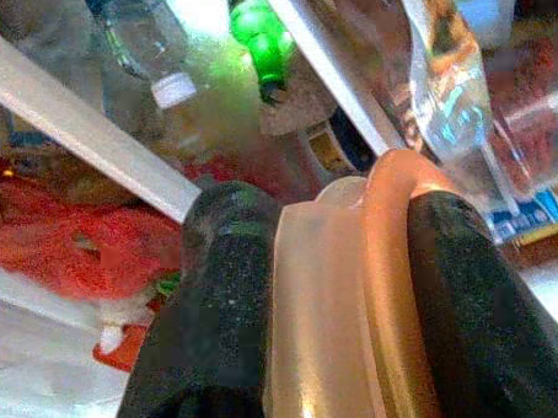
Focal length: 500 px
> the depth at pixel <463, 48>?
about 29.9 centimeters
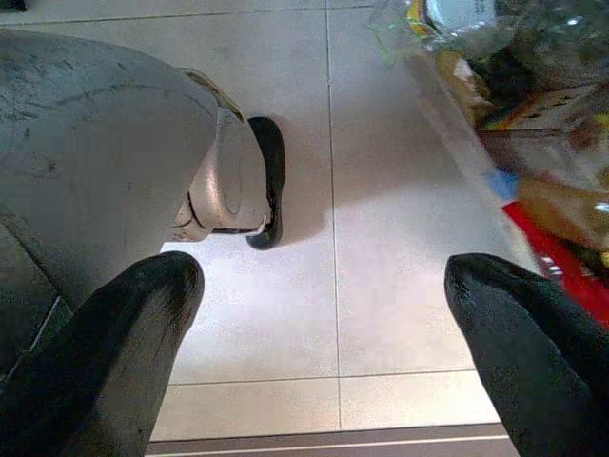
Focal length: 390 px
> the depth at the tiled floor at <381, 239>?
about 62.1 centimeters
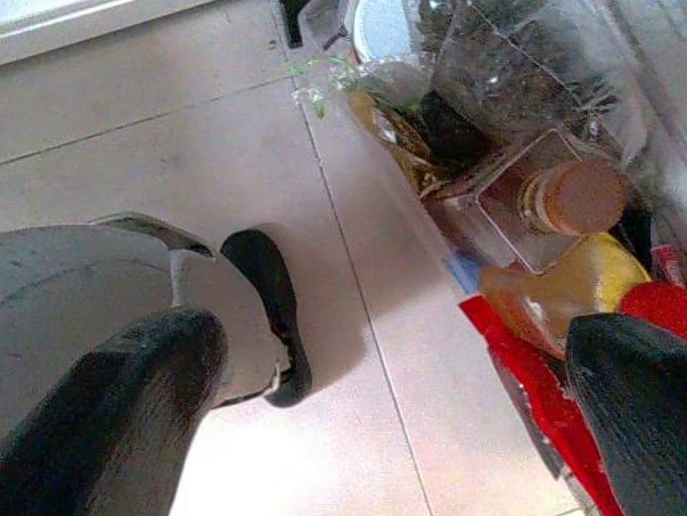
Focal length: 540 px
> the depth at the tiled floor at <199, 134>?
about 63.6 centimeters
